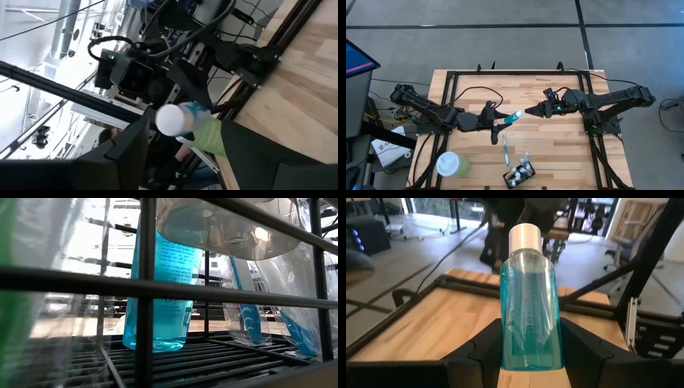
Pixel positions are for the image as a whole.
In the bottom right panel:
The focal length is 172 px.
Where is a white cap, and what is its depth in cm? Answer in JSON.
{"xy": [523, 237], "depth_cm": 10.7}
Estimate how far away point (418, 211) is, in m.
4.71
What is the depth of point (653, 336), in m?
0.61
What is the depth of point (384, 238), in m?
3.11
